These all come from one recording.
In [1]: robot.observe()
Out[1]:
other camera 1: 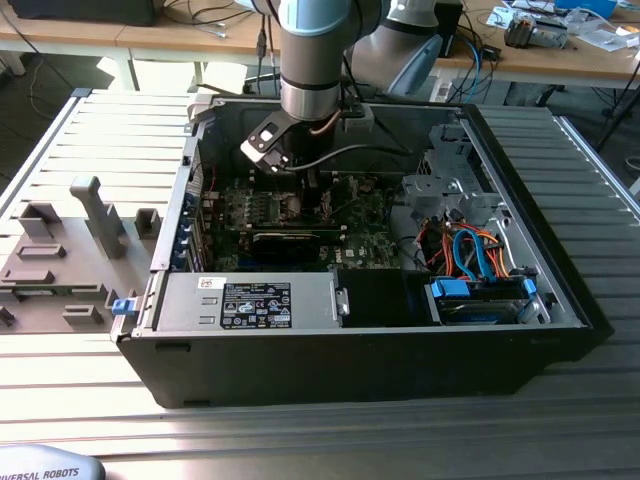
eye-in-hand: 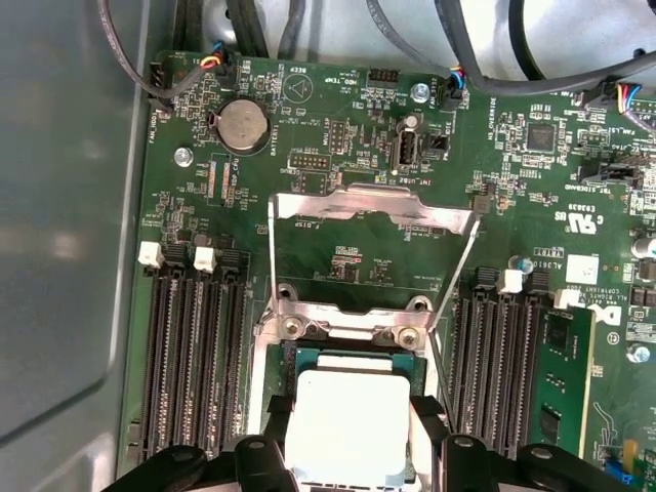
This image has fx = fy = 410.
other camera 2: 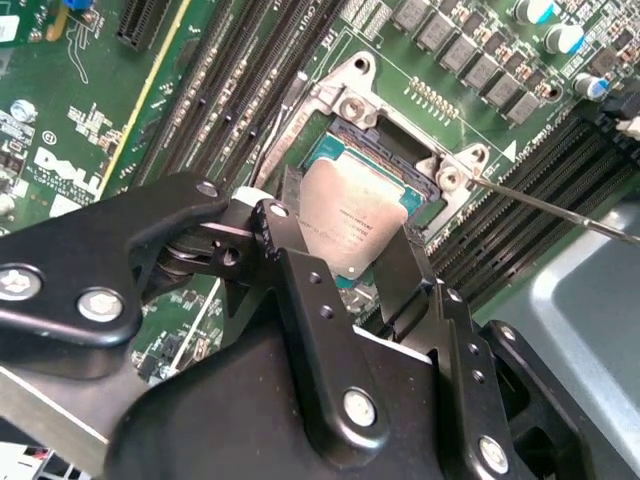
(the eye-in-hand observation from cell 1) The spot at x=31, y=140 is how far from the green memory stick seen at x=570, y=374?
18.4 centimetres
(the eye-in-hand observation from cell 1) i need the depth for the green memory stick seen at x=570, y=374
14.2 centimetres
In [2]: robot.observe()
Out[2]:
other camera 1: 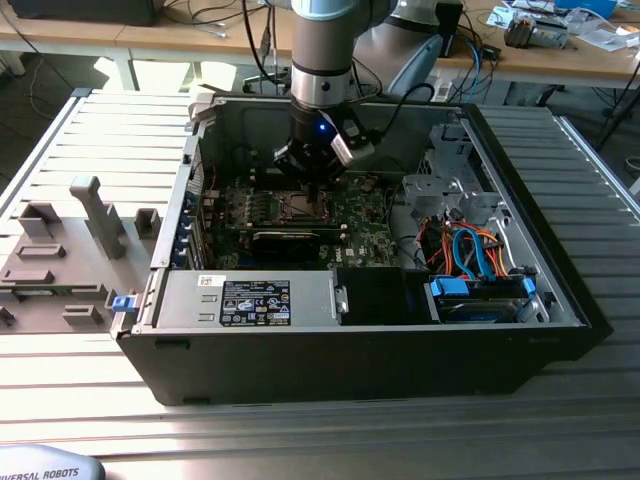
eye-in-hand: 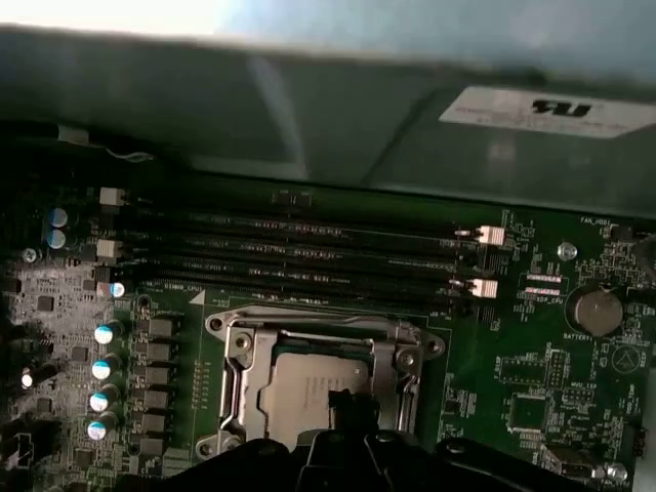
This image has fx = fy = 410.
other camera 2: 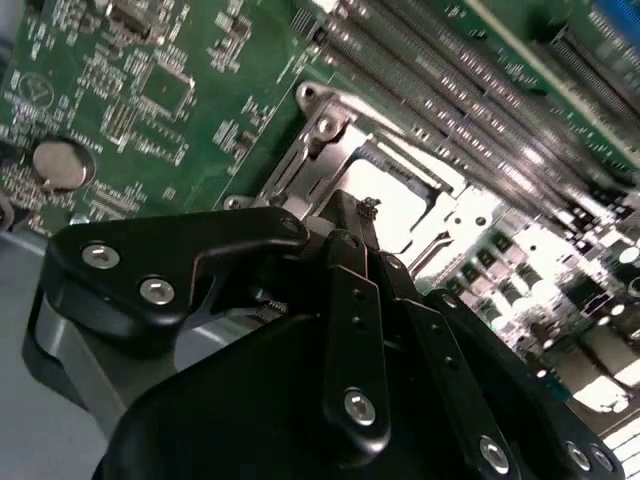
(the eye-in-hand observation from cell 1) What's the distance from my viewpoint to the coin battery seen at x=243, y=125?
16.1 centimetres
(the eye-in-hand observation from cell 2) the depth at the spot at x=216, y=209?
17.1 centimetres
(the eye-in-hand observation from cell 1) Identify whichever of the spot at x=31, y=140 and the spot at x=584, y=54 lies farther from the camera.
the spot at x=584, y=54
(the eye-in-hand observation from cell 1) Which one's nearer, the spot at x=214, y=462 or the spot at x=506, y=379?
the spot at x=214, y=462
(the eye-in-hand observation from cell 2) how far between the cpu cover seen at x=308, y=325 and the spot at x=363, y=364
2.8 centimetres
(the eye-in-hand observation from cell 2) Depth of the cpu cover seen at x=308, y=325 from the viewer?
17.2 centimetres
